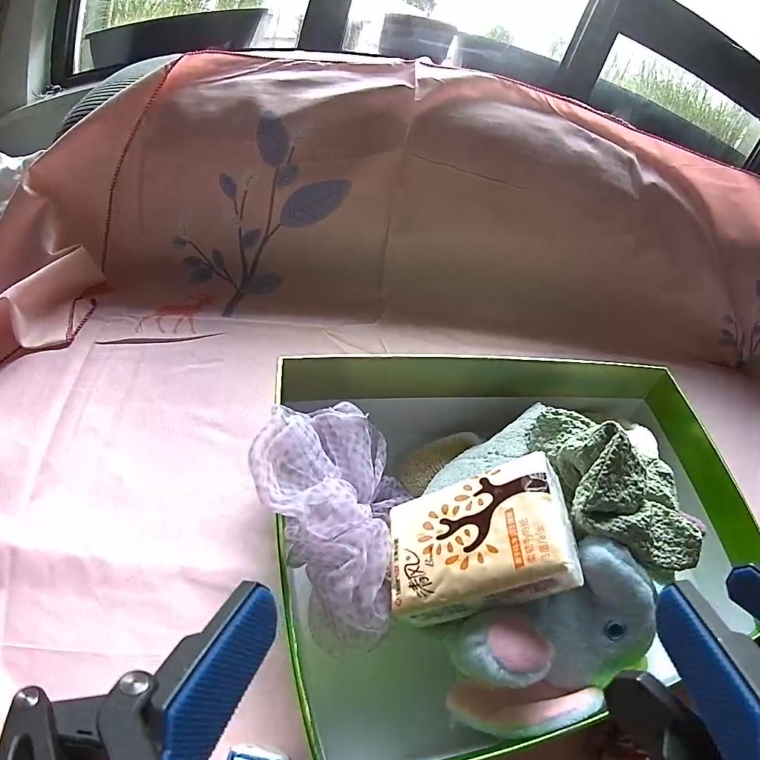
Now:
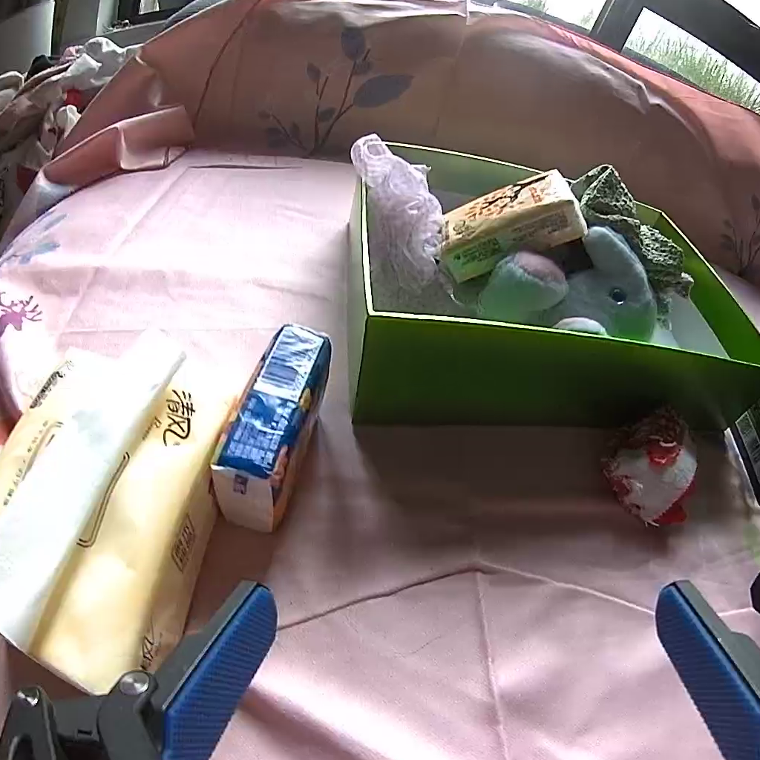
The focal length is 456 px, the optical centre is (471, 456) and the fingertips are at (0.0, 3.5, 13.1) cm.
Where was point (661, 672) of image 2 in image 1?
out of view
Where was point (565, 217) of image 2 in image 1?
[554, 580]
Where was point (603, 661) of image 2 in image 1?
out of view
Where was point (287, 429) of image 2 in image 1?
out of view
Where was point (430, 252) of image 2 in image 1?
[377, 615]
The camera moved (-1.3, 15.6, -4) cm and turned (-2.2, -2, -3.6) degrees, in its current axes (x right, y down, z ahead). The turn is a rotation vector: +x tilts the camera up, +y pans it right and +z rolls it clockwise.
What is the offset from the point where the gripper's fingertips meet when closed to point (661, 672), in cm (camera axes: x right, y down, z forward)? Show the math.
Match in image 1: out of view, so can't triangulate
Estimated depth: about 18.7 cm
Right of the camera: about 9.1 cm
Down from the camera: about 10.3 cm
Offset = (right, down, depth) - fingertips = (9.1, 10.3, 18.7) - (0.0, 3.5, 13.1) = (9.1, 6.8, 5.6) cm
If I closed now, would that point be between the fingertips? no
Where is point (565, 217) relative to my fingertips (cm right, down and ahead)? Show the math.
Match in image 1: (554, 580)
Lens distortion: too large to triangulate
Estimated depth: about 19.6 cm
Right of the camera: about 4.6 cm
Down from the camera: about -11.6 cm
Offset = (right, down, depth) - fingertips = (4.6, -11.6, 19.6) - (0.0, 3.5, 13.1) = (4.6, -15.1, 6.5) cm
If I closed now, would that point be between the fingertips? no
